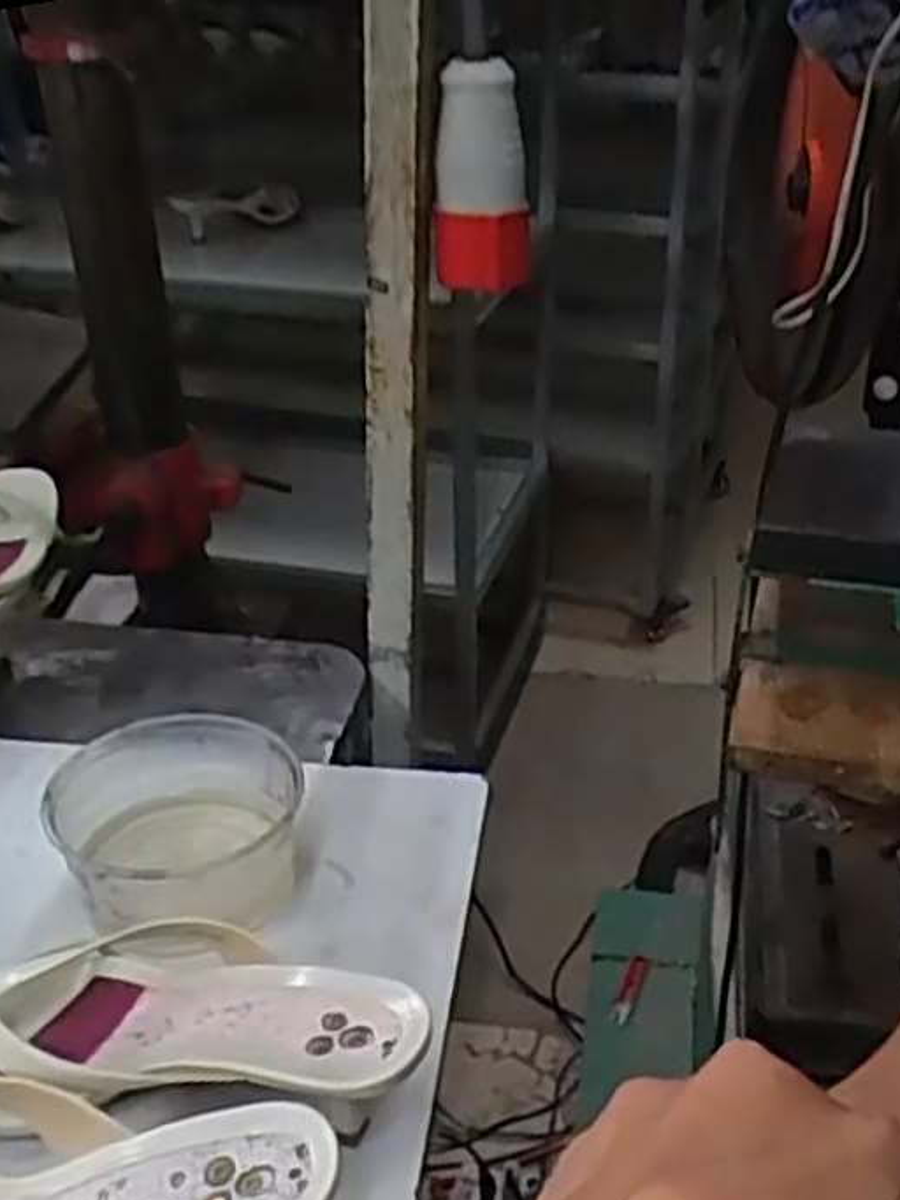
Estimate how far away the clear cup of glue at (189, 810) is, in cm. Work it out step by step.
Endpoints: (39, 807), (301, 807)
Physical size: about 12.9 cm
Size in the image = 301 - 39 = 262 px
Focal length: about 1210 px
Distance = focal length * physical size / size in the image = 1210 * 12.9 / 262 = 59.6 cm
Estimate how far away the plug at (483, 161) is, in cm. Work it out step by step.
Endpoints: (484, 57), (484, 293)
Physical size: about 13.4 cm
Size in the image = 293 - 57 = 236 px
Distance = focal length * physical size / size in the image = 1210 * 13.4 / 236 = 68.7 cm
